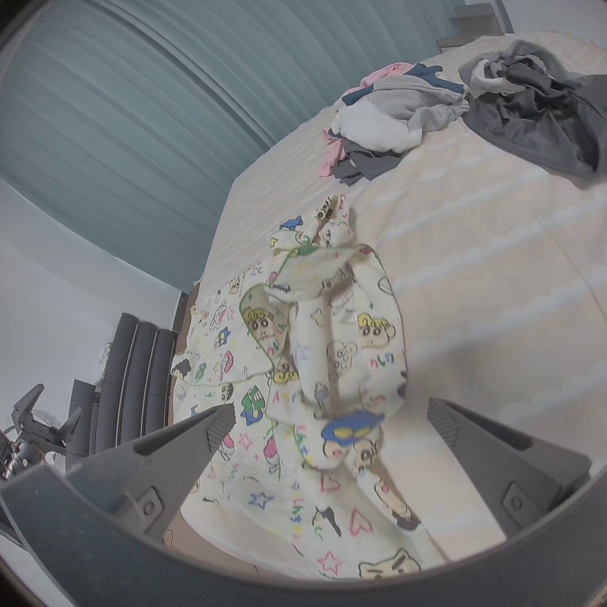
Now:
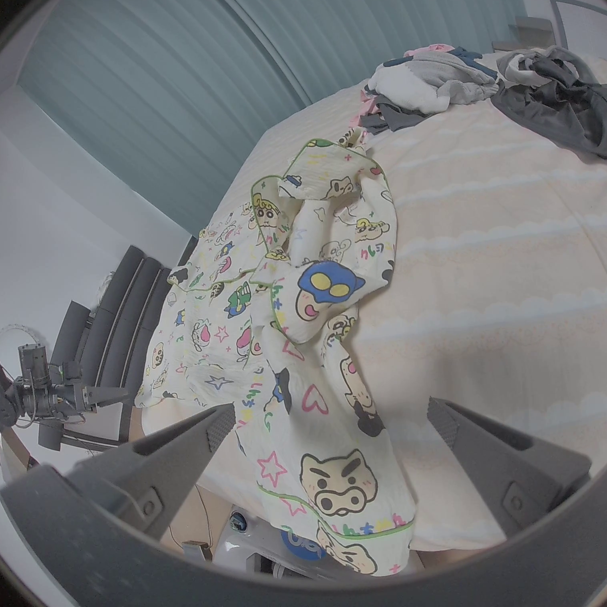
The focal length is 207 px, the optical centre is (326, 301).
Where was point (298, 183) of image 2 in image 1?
[287, 289]
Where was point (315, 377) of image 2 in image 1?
[353, 498]
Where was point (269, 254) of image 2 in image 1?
[277, 377]
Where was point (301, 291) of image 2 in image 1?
[326, 441]
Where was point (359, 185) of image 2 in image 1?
[350, 271]
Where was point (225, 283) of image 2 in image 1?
[233, 384]
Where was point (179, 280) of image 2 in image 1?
[183, 373]
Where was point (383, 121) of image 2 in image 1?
[355, 168]
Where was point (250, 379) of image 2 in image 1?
[290, 494]
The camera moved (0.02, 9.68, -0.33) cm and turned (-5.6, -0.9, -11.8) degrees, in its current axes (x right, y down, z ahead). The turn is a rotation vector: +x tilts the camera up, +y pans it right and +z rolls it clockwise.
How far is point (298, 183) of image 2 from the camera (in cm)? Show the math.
Match in image 1: (287, 289)
Lens distortion: too large to triangulate
Depth by eye ≈ 22.0 cm
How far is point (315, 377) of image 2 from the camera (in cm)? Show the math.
Match in image 1: (353, 498)
Lens distortion: too large to triangulate
Depth by eye ≈ 14.7 cm
